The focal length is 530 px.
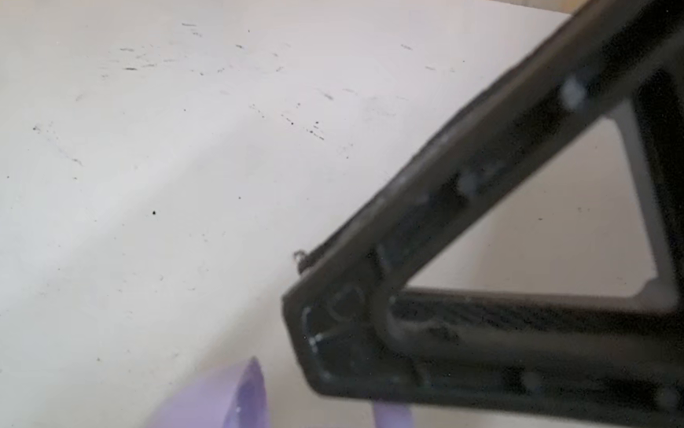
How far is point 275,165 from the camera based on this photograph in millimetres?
307

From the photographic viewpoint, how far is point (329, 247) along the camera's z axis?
3.37 inches

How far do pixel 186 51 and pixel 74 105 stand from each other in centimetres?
10.9

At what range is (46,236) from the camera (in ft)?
0.81

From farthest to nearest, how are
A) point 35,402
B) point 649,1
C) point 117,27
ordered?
point 117,27, point 35,402, point 649,1

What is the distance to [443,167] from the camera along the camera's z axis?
0.237 feet

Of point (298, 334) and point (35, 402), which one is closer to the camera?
point (298, 334)

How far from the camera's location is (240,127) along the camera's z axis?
1.107ft

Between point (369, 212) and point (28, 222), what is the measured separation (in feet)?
0.77

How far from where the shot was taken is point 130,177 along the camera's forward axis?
0.29 meters

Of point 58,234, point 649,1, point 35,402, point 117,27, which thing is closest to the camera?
point 649,1

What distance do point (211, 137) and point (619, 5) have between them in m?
0.29

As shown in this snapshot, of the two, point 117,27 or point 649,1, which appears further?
point 117,27

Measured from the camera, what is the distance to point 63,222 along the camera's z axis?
256 millimetres

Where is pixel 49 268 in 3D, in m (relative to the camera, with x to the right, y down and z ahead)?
(-0.132, 0.023, 0.231)

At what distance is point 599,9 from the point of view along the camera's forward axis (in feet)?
0.21

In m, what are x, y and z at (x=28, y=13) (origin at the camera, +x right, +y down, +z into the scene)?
(-0.285, -0.169, 0.481)

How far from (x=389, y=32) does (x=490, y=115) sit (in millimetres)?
438

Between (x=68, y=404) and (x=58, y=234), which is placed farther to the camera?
(x=58, y=234)

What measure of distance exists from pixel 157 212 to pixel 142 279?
0.154 feet

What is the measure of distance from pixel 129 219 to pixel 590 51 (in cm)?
23.9

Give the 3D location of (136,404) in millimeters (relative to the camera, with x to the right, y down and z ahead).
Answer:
(-73, 64, 181)

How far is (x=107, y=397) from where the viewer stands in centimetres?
18.3
